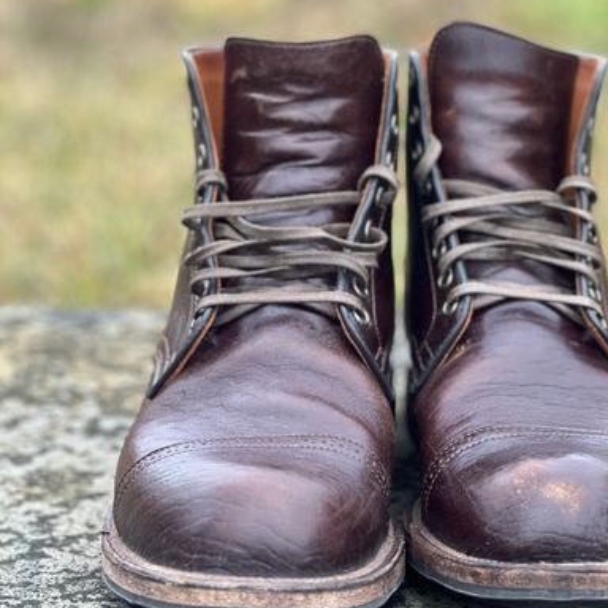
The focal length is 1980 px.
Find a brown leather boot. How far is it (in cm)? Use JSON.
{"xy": [526, 347], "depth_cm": 79.2}
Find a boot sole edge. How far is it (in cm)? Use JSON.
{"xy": [254, 589], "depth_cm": 67.3}
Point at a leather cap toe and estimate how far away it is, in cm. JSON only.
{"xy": [559, 499], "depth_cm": 70.7}
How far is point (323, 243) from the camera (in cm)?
80.7
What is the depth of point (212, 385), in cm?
75.9
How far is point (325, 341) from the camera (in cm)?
78.3
